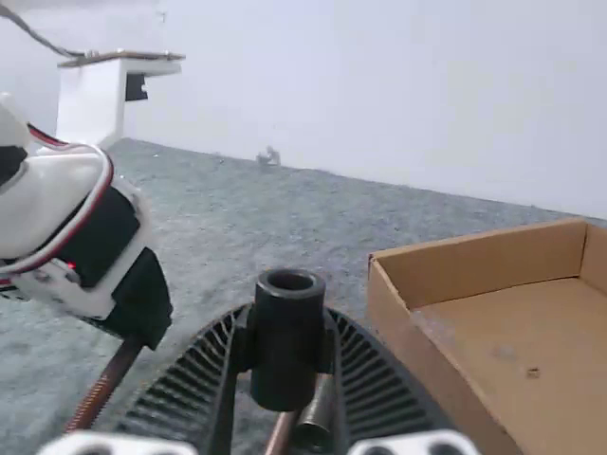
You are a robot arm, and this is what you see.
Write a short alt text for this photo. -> A robot gripper holds a dark, hollow cylinder near an open cardboard box, with another robot arm on the left.
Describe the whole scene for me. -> Two ribbed black gripper fingers hold a dark tube-like part above a grey, carpet-like surface. An open cardboard box sits on the right, and a white and black robot arm with wires reaches in from the left. A plain pale wall fills the background.
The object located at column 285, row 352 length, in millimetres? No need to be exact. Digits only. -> 37
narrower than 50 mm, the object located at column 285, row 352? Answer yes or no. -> yes
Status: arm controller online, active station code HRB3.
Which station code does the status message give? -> HRB3
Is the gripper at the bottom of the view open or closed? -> It is closed around a dark cylindrical piece.
